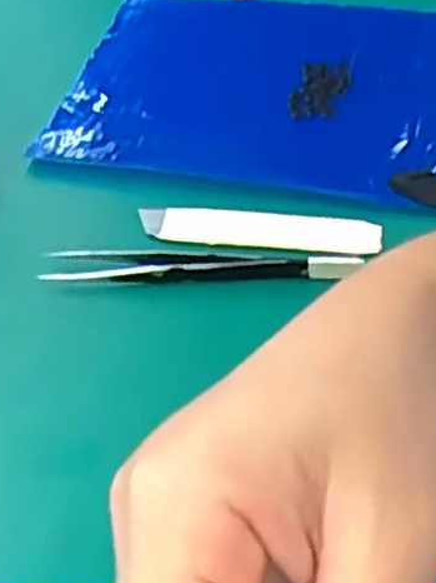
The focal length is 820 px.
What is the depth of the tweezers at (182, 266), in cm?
32.8
